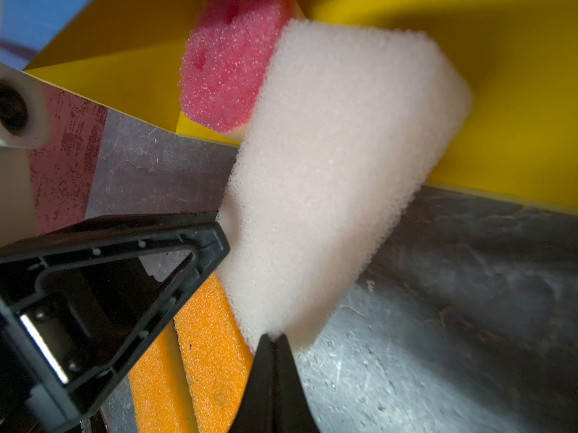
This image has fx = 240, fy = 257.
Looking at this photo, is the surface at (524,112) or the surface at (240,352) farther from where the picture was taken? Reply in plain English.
The surface at (240,352) is further away.
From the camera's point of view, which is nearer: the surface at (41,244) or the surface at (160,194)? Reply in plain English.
Looks like the surface at (41,244).
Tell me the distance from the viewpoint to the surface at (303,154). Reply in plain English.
I'd estimate 9.6 centimetres.
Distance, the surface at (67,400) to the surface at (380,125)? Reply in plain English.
About 13.9 centimetres.
